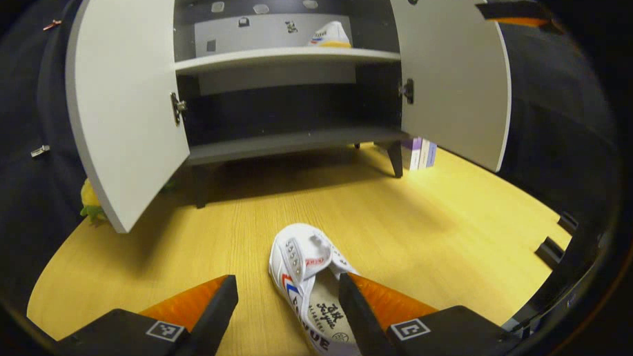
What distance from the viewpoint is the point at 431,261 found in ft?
0.965

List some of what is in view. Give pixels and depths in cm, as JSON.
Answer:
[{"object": "wooden floor", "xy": [230, 228], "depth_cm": 36.8}, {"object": "dark bottom shelf", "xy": [286, 145], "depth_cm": 41.5}]

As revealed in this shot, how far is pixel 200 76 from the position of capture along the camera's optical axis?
517 mm

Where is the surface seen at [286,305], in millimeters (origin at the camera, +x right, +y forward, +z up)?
(-31, 231, -182)

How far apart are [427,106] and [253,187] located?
0.430 metres

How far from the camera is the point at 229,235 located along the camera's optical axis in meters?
0.348

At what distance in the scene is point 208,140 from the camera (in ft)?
1.531

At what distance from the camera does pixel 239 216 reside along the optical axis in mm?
399

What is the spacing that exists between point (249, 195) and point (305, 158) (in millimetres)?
248

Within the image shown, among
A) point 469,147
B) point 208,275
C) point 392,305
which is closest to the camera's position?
point 392,305

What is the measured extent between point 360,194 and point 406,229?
0.143m

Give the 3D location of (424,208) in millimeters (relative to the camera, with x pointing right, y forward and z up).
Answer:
(231, 423, -73)

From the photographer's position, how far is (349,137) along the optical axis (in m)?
0.447

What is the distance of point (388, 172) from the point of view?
0.577 meters

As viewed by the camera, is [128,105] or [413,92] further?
[413,92]

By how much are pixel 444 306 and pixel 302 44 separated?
2.568 feet

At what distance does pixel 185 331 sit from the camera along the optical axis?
0.200ft

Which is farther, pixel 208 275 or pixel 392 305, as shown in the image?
pixel 208 275
